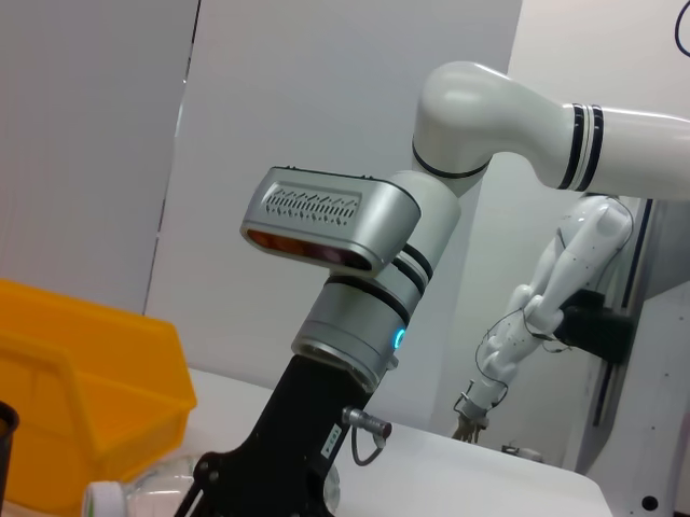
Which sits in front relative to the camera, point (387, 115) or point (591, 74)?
point (387, 115)
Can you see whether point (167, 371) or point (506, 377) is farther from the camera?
point (506, 377)
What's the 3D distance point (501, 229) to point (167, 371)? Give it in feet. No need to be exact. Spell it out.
seven feet
